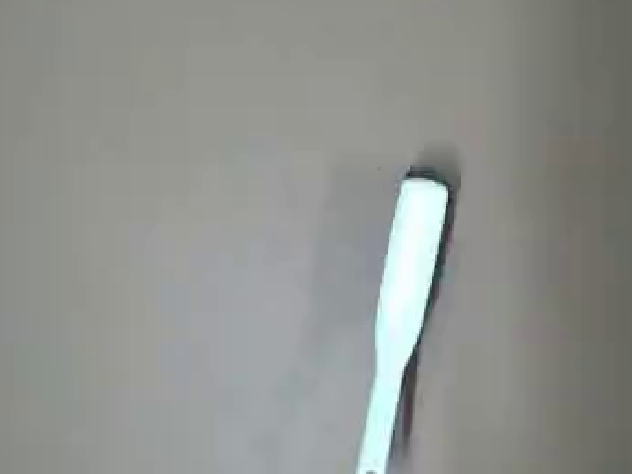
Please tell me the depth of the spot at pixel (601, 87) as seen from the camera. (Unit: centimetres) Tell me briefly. The depth is 57.2 centimetres.
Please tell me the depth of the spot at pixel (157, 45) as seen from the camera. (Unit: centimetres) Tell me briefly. The depth is 63.1 centimetres.
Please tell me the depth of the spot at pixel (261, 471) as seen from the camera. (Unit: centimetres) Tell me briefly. The depth is 64.4 centimetres.
